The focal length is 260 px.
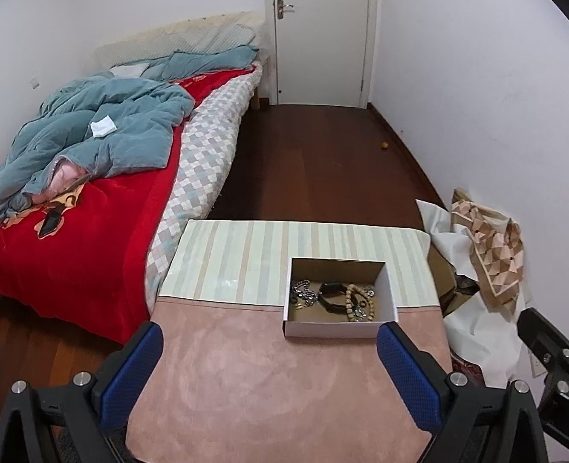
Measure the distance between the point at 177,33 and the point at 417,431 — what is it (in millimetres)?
2635

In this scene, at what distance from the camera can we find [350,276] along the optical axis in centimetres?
48.1

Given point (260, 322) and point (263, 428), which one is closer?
point (263, 428)

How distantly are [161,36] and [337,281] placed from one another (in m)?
2.383

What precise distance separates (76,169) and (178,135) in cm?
37.0

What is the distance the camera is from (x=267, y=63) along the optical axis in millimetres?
1991

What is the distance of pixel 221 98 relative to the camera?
1.145 m

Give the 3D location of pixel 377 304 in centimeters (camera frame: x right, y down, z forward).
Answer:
(17.9, 13.6, 46.1)

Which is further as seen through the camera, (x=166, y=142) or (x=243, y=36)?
(x=243, y=36)

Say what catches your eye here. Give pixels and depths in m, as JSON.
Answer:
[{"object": "jewelry", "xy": [330, 297], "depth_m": 0.477}, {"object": "worktop", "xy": [258, 388], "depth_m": 0.361}, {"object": "box", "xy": [330, 330], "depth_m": 0.390}]

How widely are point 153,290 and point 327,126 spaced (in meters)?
1.904

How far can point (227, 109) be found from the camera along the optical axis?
107.6 centimetres

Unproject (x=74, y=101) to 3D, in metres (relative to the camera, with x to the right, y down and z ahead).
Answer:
(-0.888, -0.586, 0.748)

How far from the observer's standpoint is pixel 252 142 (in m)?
1.778

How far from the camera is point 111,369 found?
0.066 metres

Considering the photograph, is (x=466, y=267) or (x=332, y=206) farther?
(x=332, y=206)

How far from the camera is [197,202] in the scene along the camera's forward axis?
65.6cm

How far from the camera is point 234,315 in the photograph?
17.74 inches
